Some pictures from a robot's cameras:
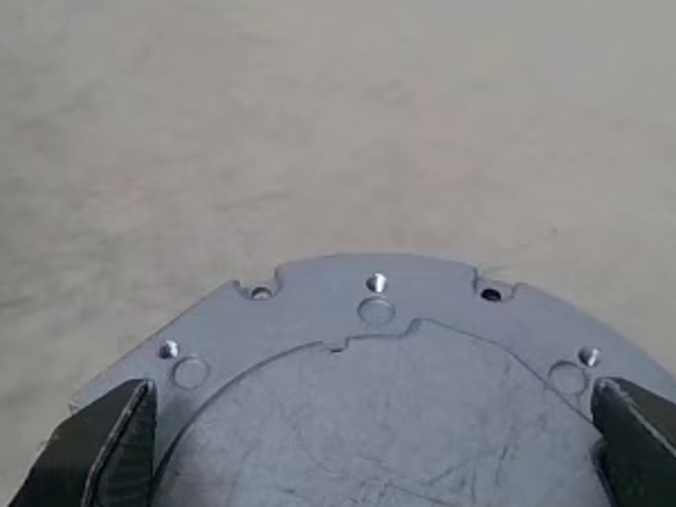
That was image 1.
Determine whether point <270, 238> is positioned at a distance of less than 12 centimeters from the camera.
nope
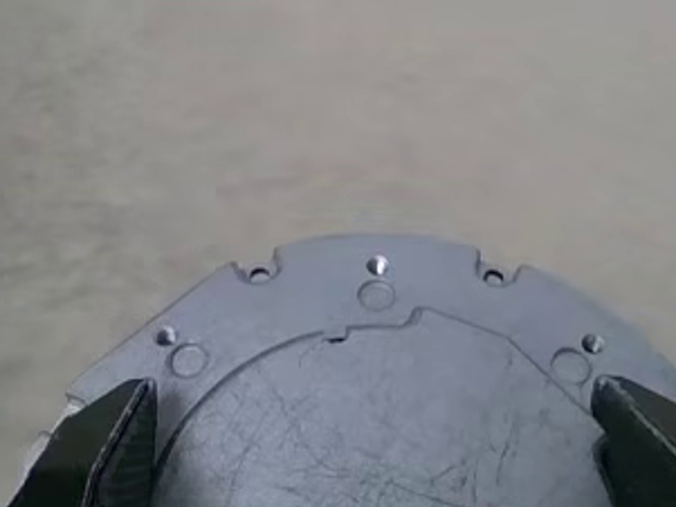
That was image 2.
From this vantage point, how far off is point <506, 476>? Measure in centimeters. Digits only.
9.6
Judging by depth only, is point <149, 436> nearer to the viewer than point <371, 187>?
yep
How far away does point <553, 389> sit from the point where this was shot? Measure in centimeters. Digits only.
10.4
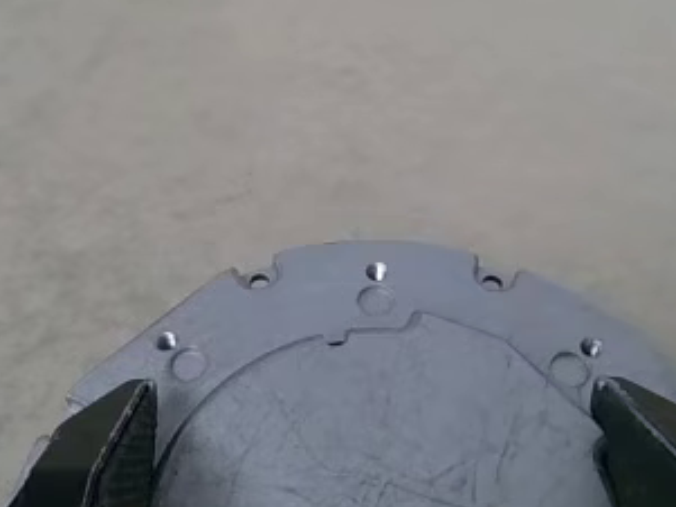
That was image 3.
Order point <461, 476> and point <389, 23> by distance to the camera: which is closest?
point <461, 476>
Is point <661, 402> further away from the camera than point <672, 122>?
nope
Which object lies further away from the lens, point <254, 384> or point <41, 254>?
point <41, 254>
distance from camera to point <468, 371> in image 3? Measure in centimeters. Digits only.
10.4
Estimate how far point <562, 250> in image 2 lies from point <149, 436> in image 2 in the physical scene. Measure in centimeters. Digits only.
8.6
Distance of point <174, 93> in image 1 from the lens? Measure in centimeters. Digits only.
18.8
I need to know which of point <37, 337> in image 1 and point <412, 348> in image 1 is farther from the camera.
point <37, 337> in image 1
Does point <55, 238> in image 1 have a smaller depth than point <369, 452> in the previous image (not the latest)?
nope
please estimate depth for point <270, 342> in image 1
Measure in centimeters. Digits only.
11.0
